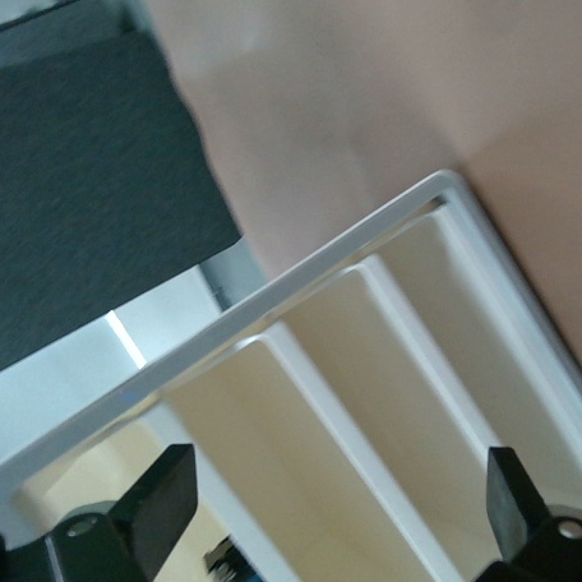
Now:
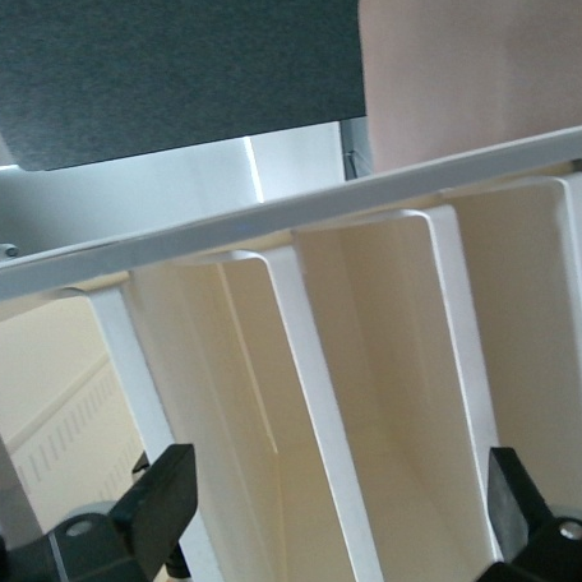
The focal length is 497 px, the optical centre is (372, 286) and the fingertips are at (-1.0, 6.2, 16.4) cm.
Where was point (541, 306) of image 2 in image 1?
[458, 308]
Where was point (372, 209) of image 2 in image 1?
[316, 280]
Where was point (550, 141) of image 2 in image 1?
[415, 191]
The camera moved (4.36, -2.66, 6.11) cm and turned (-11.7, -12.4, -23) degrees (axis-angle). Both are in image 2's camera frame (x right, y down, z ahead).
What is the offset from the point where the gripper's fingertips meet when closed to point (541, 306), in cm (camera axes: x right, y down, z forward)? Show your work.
Match in image 1: (458, 308)
Lens distortion: small
Without the rotation = (458, 308) rotated by (11.7, 12.4, 23) degrees = (577, 263)
Parallax in y = 263 - 306 = -43 px
Pixels from centre = 263 - 286 = -23 px
Depth = (focal length * move down - pixels from centre * move ahead) / parallax = (497 * (-2.66) - (-23) * 6.11) / (-43) = (-1322.02 - (-140.53)) / (-43) = -1181.49 / (-43) = 27.5 cm
Right of the camera = (x - centre x) * depth / focal length = (541 - 372) * 27.5 / 497 = 9.4 cm
Down from the camera = (y - centre y) * depth / focal length = (306 - 286) * 27.5 / 497 = 1.1 cm
Offset = (right, down, depth) - fingertips = (9.4, 1.1, 27.5) - (-1.0, 6.2, 16.4) = (10.4, -5.1, 11.1) cm
Between the fingers? no
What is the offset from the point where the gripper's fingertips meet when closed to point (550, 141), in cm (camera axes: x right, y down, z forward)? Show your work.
Match in image 1: (415, 191)
Lens distortion: small
Without the rotation = (415, 191) rotated by (11.7, 12.4, 23) degrees = (591, 125)
Parallax in x = 591 - 550 = 41 px
Pixels from centre = 591 - 372 = 219 px
Depth = (focal length * move right - pixels from centre * move ahead) / parallax = (497 * 4.36 - 219 * 6.11) / 41 = (2166.92 - 1338.09) / 41 = 828.83 / 41 = 20.2 cm
Right of the camera = (x - centre x) * depth / focal length = (550 - 372) * 20.2 / 497 = 7.2 cm
Down from the camera = (y - centre y) * depth / focal length = (141 - 286) * 20.2 / 497 = -5.9 cm
Offset = (right, down, depth) - fingertips = (7.2, -5.9, 20.2) - (-1.0, 6.2, 16.4) = (8.2, -12.1, 3.8) cm
Between the fingers? no
